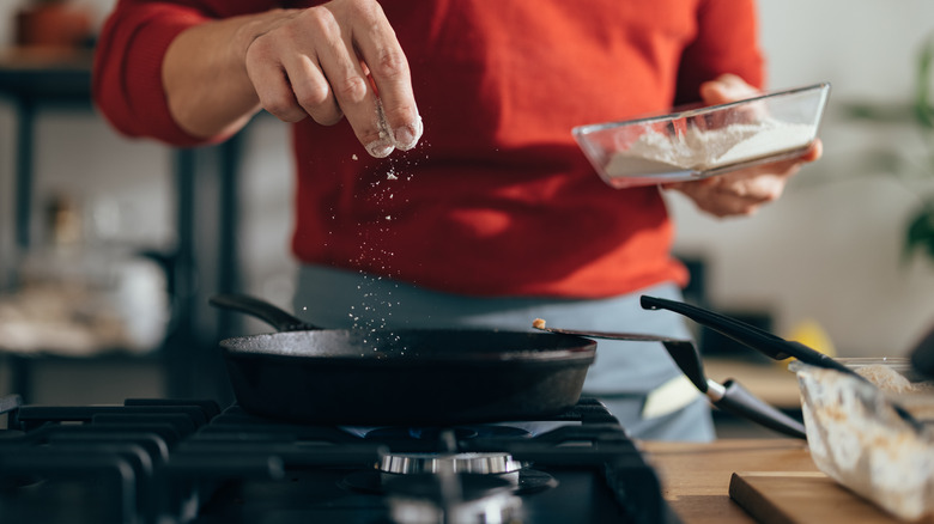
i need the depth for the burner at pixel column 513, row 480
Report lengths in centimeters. 80.3 cm.
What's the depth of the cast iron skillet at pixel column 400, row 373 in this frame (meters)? 0.791 m.
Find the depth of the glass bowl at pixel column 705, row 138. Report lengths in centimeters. 104.8 cm.
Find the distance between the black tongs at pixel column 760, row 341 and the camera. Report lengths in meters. 0.868 m.
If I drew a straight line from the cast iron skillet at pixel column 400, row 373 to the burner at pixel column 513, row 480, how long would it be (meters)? 0.098 m.
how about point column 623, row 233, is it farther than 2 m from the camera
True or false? False.
